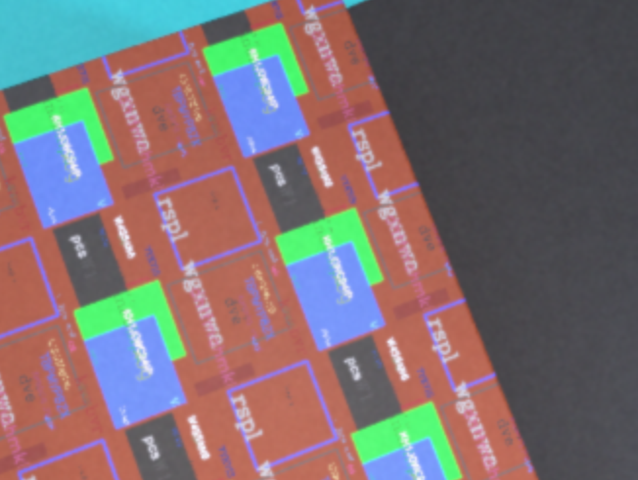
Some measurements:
1. In the actual world, the box at (x=218, y=414) is how far from the spot at pixel (x=427, y=10), in centimeters?
about 16.5 cm
2. Which one is less deep in the scene, the spot at pixel (x=560, y=124) or the spot at pixel (x=194, y=216)?
the spot at pixel (x=194, y=216)
3. How far into the scene is the box at (x=218, y=414), counting from the camera, in centimeters?
about 16.3 cm
4. What's the 3D distance the spot at pixel (x=194, y=216) to the spot at pixel (x=114, y=312), in centimeters?
about 2.9 cm
5. Compare the depth of the spot at pixel (x=214, y=208) and the spot at pixel (x=427, y=10); which is closer to the camera?
the spot at pixel (x=214, y=208)
6. In three-dimensional space, how far apart are the spot at pixel (x=214, y=208) and the spot at pixel (x=359, y=447), in centimeters?
about 6.6 cm
